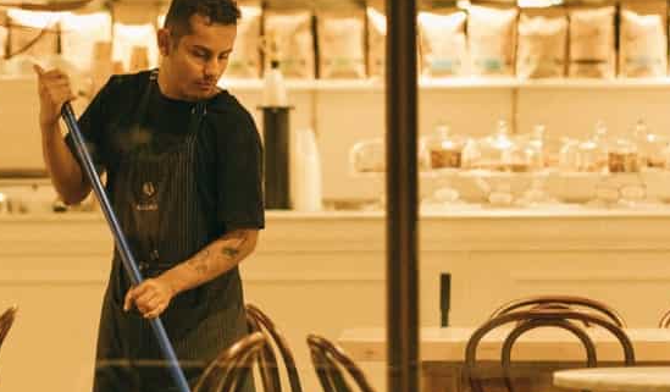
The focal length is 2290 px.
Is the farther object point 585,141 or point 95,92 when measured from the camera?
point 585,141

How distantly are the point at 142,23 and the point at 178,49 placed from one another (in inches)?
20.5

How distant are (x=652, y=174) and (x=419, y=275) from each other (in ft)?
13.3

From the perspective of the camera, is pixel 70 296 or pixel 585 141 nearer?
pixel 70 296

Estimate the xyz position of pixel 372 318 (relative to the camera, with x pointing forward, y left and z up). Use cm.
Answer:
(529, -9, -28)

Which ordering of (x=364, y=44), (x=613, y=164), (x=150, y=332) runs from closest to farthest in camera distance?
(x=150, y=332) → (x=364, y=44) → (x=613, y=164)

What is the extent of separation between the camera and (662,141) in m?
8.28

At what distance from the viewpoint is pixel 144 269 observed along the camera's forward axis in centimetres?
521

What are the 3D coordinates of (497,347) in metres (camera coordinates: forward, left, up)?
(5.71, -0.40, -0.38)

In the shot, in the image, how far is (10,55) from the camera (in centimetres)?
558

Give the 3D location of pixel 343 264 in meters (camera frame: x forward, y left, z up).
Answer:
(5.91, -0.02, -0.18)

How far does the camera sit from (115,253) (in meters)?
5.30

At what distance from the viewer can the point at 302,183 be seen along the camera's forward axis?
6.63 m

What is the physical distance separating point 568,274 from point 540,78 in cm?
218

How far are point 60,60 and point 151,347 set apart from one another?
0.87 m

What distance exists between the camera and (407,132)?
4139 millimetres

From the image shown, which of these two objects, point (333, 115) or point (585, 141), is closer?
point (333, 115)

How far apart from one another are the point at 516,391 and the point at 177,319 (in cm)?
99

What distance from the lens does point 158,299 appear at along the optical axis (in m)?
5.07

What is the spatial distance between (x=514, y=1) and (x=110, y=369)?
3.80 meters

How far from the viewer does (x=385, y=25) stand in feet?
14.0

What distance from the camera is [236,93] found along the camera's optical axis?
613 centimetres

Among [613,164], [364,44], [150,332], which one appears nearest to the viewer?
[150,332]
